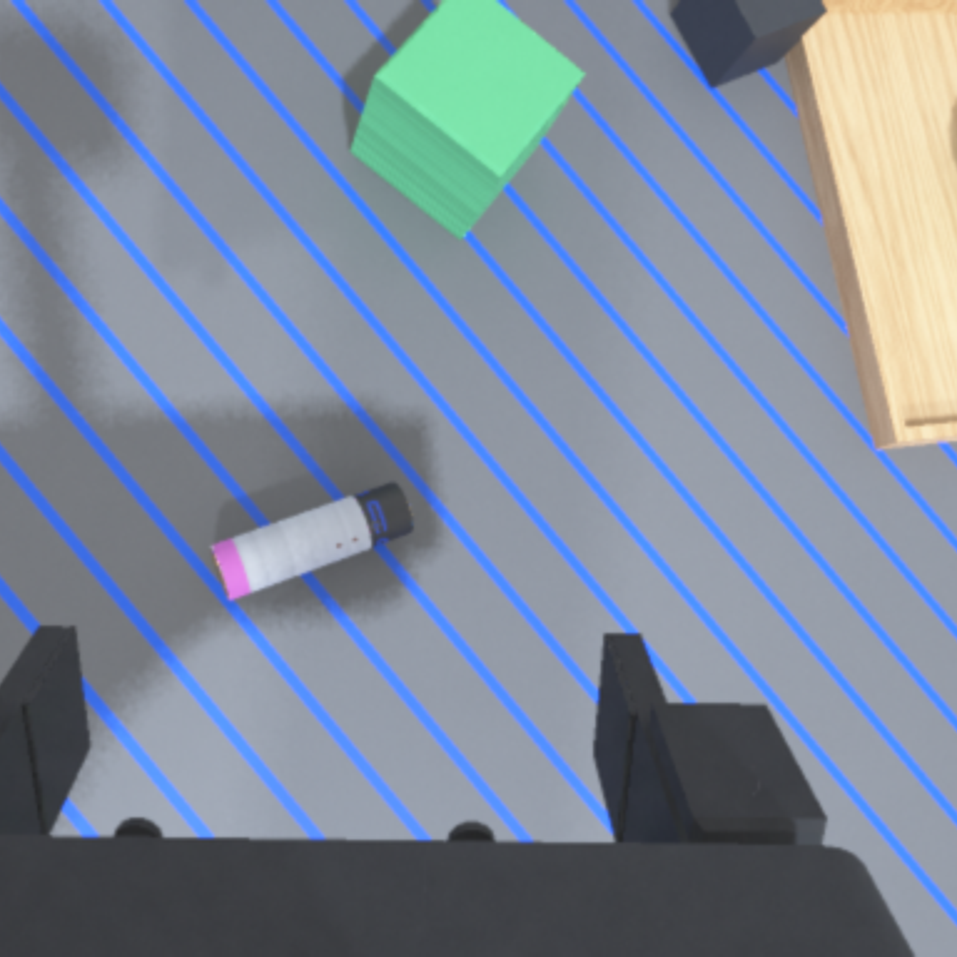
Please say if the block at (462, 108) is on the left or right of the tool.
right
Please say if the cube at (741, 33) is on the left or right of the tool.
right
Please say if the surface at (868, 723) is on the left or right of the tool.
right
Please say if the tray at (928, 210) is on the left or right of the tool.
right
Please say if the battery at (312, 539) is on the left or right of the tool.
left
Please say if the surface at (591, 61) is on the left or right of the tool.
right
